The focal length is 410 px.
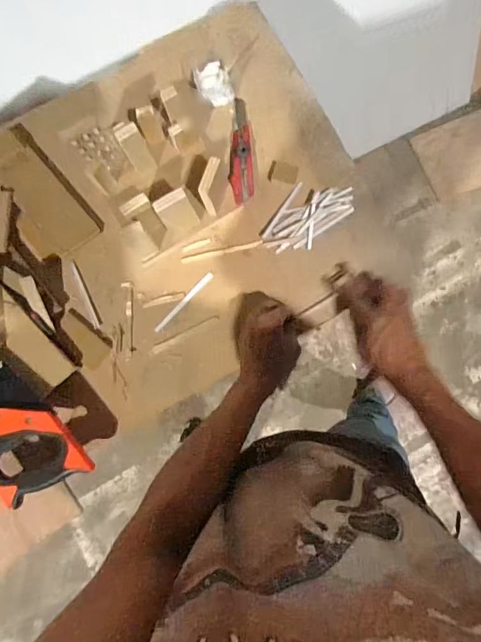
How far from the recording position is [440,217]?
4.251ft

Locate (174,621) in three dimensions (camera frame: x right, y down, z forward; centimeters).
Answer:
(-3.6, 16.3, 22.6)

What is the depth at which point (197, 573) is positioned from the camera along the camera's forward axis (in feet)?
0.861

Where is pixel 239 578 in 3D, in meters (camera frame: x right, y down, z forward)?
(0.000, 0.162, 0.261)

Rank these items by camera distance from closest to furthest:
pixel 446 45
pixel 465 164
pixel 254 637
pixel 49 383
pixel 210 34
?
pixel 254 637
pixel 49 383
pixel 210 34
pixel 446 45
pixel 465 164

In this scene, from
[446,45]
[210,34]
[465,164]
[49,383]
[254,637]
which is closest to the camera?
[254,637]

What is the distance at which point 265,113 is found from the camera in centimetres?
62.0

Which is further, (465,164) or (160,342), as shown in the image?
(465,164)

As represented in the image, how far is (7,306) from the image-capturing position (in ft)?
1.821

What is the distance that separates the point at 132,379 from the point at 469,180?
1.291 meters

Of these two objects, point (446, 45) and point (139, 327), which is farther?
point (446, 45)

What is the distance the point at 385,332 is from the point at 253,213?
257mm

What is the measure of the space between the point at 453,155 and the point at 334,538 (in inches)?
54.85

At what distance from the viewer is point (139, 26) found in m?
1.220

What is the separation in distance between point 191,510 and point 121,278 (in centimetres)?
35.7

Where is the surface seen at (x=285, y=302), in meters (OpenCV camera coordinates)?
(0.067, -0.028, 0.595)

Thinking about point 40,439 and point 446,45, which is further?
point 446,45

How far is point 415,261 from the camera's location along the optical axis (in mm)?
1303

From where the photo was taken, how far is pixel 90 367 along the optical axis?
576mm

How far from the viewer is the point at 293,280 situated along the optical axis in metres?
0.598

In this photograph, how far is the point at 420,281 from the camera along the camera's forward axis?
4.222 feet

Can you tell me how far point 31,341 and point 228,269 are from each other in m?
0.287

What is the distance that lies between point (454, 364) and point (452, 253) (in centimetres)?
35.2
